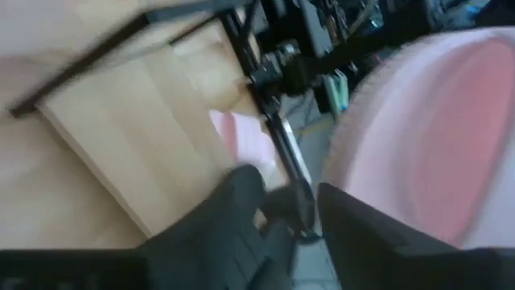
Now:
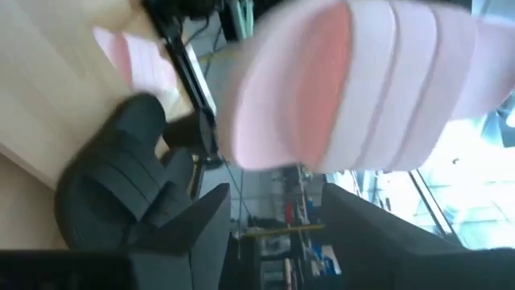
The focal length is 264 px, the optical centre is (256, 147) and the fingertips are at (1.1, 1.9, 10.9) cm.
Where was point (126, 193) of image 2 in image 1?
[226, 268]
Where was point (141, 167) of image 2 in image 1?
[242, 241]
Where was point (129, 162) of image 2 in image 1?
[232, 237]
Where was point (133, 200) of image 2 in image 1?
[232, 277]
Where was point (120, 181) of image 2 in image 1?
[223, 259]
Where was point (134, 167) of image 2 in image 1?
[236, 242]
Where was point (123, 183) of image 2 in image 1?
[225, 259]
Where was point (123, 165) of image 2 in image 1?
[226, 240]
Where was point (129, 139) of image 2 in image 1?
[234, 208]
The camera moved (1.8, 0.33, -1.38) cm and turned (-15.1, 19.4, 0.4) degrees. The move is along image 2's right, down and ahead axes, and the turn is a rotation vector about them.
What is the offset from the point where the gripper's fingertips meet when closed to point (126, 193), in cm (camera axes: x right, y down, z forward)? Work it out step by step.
In image 1: (226, 268)
Lens distortion: small
With the camera's turn undone = (226, 268) rotated by (15.1, -19.4, -0.4) degrees = (135, 199)
Disparity in x = 135 - 126 = 9 px, too small to triangulate
Depth by eye ≈ 29.6 cm
Right of the camera = (x - centre x) * depth / focal length = (126 - 256) * 29.6 / 264 = -14.6 cm
Down from the camera = (y - centre y) * depth / focal length = (193 - 147) * 29.6 / 264 = 5.2 cm
From the fingertips = (right, down, depth) - fingertips = (-14.6, 5.2, 29.6) - (1.1, 1.9, 10.9) = (-15.7, 3.3, 18.7) cm
Between the fingers? no
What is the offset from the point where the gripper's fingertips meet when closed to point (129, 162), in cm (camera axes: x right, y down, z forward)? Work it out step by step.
In image 1: (232, 237)
Lens distortion: small
With the camera's turn undone = (232, 237) rotated by (15.1, -19.4, -0.4) degrees = (139, 169)
Disparity in x = 139 - 129 = 10 px
Pixels from centre = 139 - 256 = -117 px
Depth = (focal length * move right - pixels from centre * move ahead) / disparity = (264 * 1.8 - (-117) * (-1.38)) / 10 = (475.2 - 161.46) / 10 = 313.74 / 10 = 31.4 cm
Right of the camera = (x - centre x) * depth / focal length = (129 - 256) * 31.4 / 264 = -15.1 cm
Down from the camera = (y - centre y) * depth / focal length = (162 - 147) * 31.4 / 264 = 1.8 cm
From the fingertips = (right, down, depth) - fingertips = (-15.1, 1.8, 31.4) - (1.1, 1.9, 10.9) = (-16.2, -0.1, 20.5) cm
Between the fingers? no
